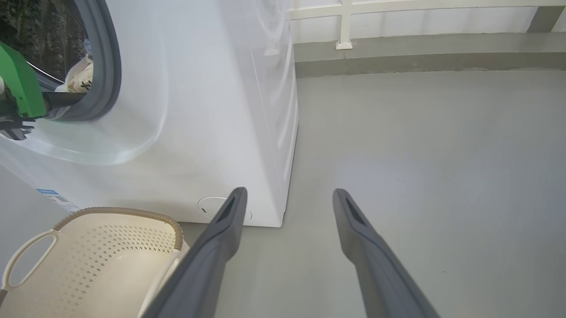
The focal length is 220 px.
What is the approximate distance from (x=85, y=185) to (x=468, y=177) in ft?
2.718

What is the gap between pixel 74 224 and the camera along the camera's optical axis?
38.8cm

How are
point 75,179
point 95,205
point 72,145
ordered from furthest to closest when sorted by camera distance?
point 95,205, point 75,179, point 72,145

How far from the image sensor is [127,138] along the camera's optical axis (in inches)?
12.72

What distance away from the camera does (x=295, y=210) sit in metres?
0.487

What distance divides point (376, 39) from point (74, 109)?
3.671 ft

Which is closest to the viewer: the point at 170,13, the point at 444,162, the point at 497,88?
the point at 170,13

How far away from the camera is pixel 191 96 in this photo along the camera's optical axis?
0.236 meters

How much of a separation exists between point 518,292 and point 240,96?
515 millimetres

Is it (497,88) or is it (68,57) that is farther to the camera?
(497,88)

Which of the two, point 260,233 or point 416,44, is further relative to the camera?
point 416,44

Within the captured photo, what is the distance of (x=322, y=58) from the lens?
0.888 metres

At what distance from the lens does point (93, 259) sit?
0.425 metres

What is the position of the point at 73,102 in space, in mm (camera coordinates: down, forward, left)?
(-83, 290, 299)

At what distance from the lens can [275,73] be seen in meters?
0.354

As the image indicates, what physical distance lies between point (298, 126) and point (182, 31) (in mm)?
533

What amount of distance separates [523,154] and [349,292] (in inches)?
22.40

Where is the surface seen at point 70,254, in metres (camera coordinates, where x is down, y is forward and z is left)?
(0.178, 0.390, 0.408)

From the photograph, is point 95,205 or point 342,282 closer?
point 342,282

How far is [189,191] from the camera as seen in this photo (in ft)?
1.235

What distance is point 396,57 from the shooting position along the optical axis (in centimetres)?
84.9

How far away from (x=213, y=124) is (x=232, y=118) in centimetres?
2.9

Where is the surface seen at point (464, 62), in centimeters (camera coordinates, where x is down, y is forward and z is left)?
(-39.4, 82.1, -71.4)
